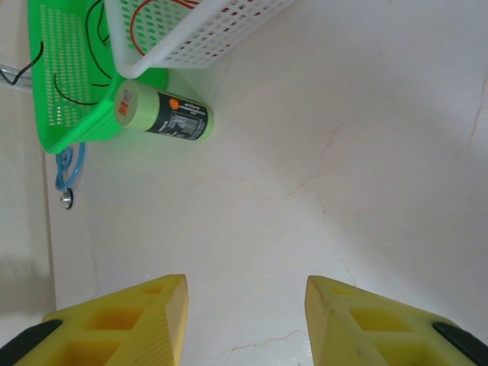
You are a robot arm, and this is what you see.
Sweeping your eyes across this photo in one direction, from which side, left or right, should you start so that the blue stethoscope is seen before the small bottle located at column 165, row 113?

left

Suppose you skip the small bottle located at column 165, row 113 except when it is farther from the camera than the blue stethoscope. Do you skip the small bottle located at column 165, row 113?

yes

If you walked around to the far side and faced the camera, would the small bottle located at column 165, row 113 be on your right or left relative to the blue stethoscope?

left

Which direction should the blue stethoscope be pushed, toward the camera or away from the camera, so it ends up the same distance from the lens as the small bottle located at column 165, row 113?

toward the camera

